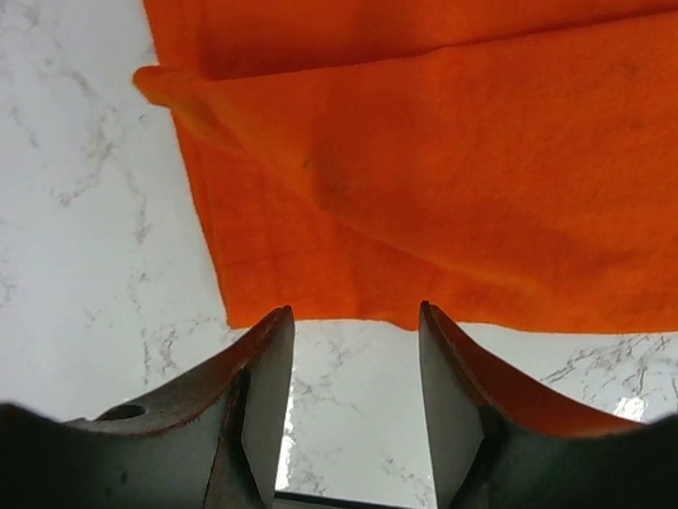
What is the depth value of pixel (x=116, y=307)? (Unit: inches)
8.7 inches from the camera.
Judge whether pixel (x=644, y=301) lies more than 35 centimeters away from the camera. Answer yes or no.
No.
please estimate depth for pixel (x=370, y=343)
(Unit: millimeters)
Maybe 214 millimeters.
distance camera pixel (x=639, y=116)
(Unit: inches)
Close to 6.3 inches.
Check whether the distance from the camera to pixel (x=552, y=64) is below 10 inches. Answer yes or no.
Yes.
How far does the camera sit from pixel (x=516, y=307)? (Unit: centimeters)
19.3 centimeters from the camera.
